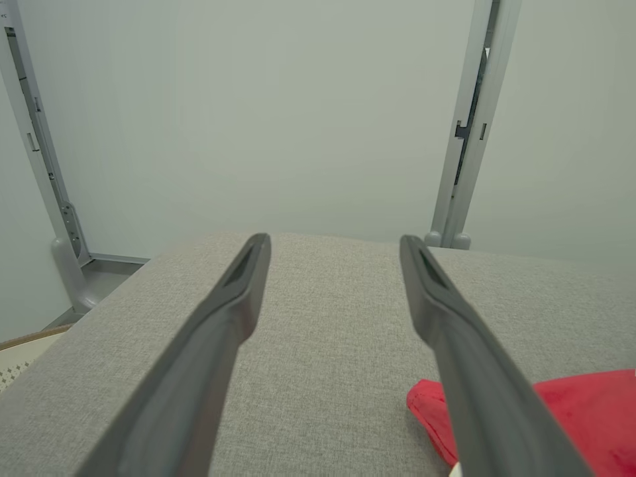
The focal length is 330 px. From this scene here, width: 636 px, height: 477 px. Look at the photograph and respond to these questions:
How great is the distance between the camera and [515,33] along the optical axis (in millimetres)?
575

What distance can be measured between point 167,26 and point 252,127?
258 mm

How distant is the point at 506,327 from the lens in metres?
0.300

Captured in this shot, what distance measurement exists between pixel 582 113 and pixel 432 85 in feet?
1.000

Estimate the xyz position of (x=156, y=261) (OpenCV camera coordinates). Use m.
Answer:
(-0.213, 0.030, 0.431)

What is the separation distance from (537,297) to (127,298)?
446mm

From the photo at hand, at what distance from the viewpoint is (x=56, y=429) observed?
0.219 m

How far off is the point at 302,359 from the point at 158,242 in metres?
0.754

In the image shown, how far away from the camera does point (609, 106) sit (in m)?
0.603

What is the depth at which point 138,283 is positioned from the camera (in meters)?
0.381

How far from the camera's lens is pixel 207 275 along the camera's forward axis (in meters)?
0.377

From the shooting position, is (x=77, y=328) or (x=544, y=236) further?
(x=544, y=236)

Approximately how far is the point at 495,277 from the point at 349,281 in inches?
6.98

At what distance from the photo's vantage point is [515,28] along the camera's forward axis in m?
0.571

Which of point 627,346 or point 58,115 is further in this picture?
point 58,115

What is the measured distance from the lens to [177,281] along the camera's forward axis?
14.66 inches

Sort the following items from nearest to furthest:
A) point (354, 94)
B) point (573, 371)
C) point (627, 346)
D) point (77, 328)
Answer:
1. point (573, 371)
2. point (627, 346)
3. point (77, 328)
4. point (354, 94)

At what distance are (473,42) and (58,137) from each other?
3.166 feet

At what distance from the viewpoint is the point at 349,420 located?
223mm

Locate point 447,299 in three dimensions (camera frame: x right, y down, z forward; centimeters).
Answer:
(3.2, 1.5, 7.8)

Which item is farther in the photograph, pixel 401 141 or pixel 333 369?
pixel 401 141

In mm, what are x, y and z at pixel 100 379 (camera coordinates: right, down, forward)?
(-171, 112, 255)

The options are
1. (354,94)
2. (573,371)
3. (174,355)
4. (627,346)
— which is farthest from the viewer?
(354,94)
